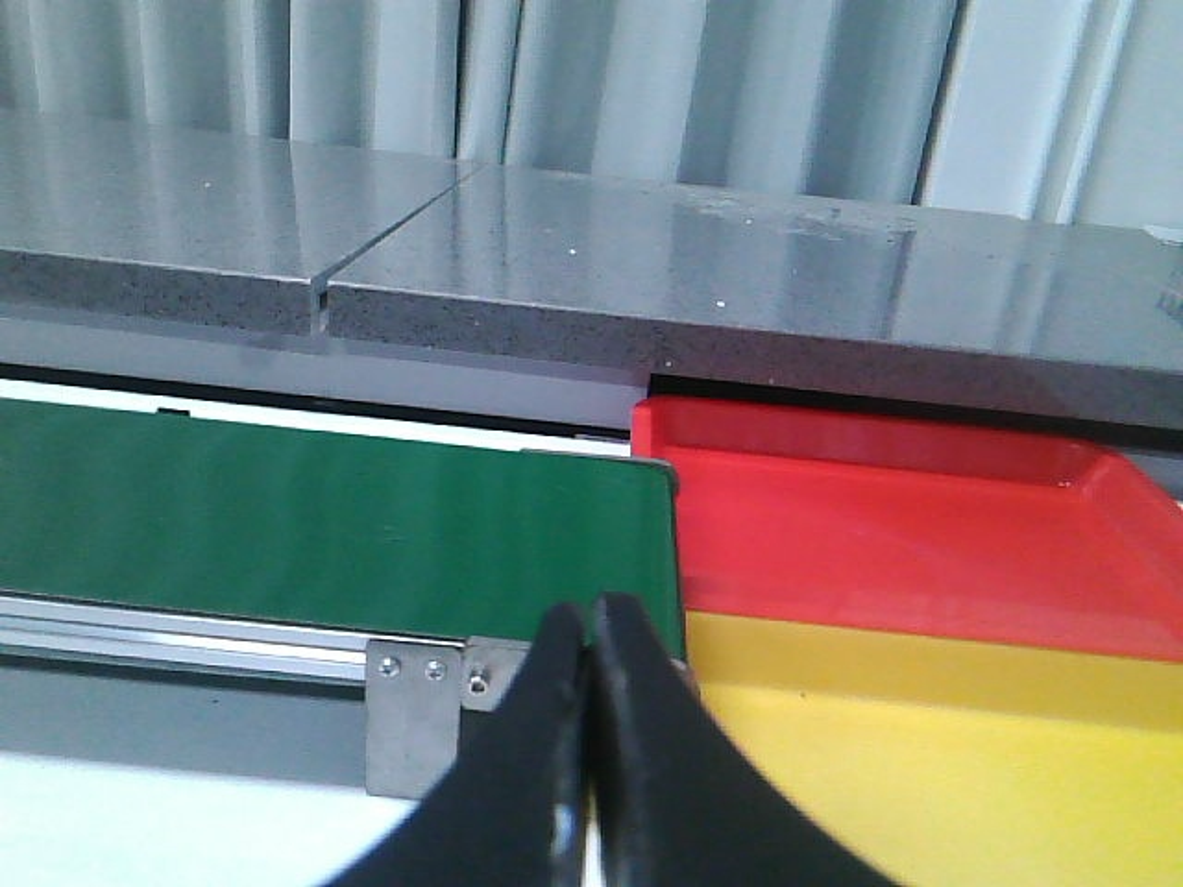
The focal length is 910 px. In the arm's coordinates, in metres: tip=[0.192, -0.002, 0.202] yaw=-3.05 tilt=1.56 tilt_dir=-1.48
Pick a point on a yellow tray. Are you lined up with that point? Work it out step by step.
Yellow tray: at (963, 762)
Going straight down, the gripper lands: below the picture
Gap right in the picture ≈ 0.159 m
Gap up in the picture ≈ 0.201 m
Picture right, in the arm's axes = (cos(yaw), sin(yaw)) = (cos(-3.05), sin(-3.05)) = (-0.996, -0.091)
Picture up, in the arm's axes = (-sin(yaw), cos(yaw)) = (0.091, -0.996)
Move = gap right × picture right + gap up × picture up = 0.159 × (-0.996, -0.091) + 0.201 × (0.091, -0.996) = (-0.140, -0.215) m
New position = tip + move = (0.192, -0.002) + (-0.140, -0.215) = (0.052, -0.217) m
Length of the move = √((-0.140)² + (-0.215)²) = 0.257 m
Lined up (within 0.02 m)? 0.257 ≥ 0.02, so no
